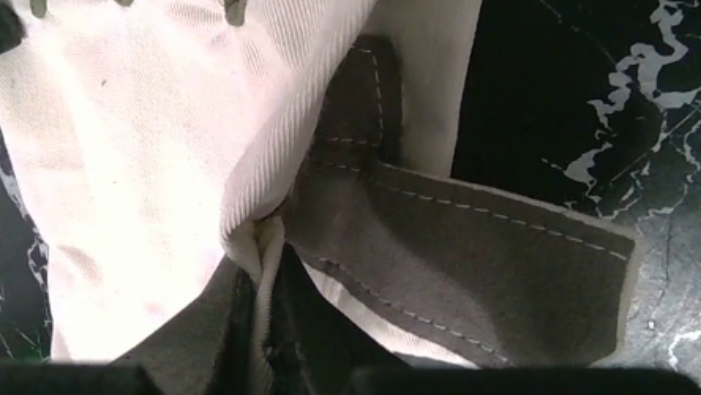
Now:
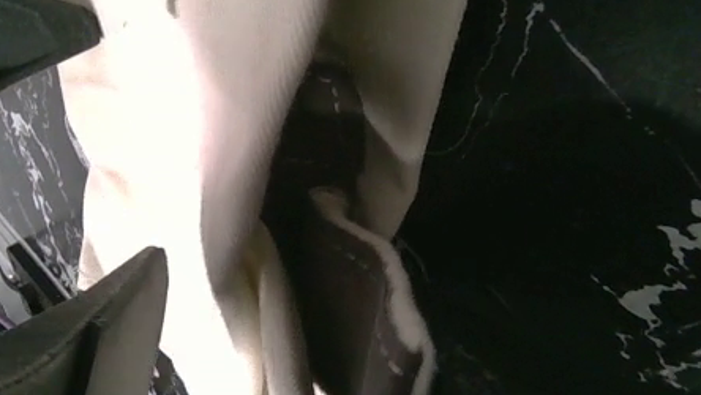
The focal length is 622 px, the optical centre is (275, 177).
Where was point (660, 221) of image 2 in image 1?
[589, 98]
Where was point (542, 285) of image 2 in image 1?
[503, 180]
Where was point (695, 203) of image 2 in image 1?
[611, 75]
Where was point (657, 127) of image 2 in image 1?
[580, 24]
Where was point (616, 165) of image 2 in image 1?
[554, 61]
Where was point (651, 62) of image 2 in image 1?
out of view
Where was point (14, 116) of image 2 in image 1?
out of view
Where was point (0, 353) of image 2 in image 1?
on the gripper
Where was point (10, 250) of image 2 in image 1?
out of view
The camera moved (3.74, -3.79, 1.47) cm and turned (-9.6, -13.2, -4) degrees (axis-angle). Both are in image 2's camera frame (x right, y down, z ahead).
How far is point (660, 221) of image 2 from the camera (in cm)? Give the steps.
Match in image 1: (589, 98)
Lens distortion: small
With the camera's turn undone = (589, 98) rotated by (9.6, 13.2, 4) degrees = (824, -2)
Shift in y = -2 − 221 = -223 px
Pixels from centre = -2 − 177 = -179 px
Depth = (focal length × move down − pixels from centre × move ahead) / shift = (622 × (-3.79) − (-179) × 1.47) / (-223) = (-2357.38 − (-263.13)) / (-223) = -2094.25 / (-223) = 9.4 cm
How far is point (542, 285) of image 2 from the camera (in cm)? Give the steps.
Match in image 1: (503, 180)
Lens distortion: small
With the camera's turn undone = (503, 180) rotated by (9.6, 13.2, 4) degrees = (691, 92)
Shift in y = 92 − 285 = -193 px
Pixels from centre = 92 − 177 = -85 px
Depth = (focal length × move down − pixels from centre × move ahead) / shift = (622 × (-3.79) − (-85) × 1.47) / (-193) = (-2357.38 − (-124.95)) / (-193) = -2232.43 / (-193) = 11.6 cm
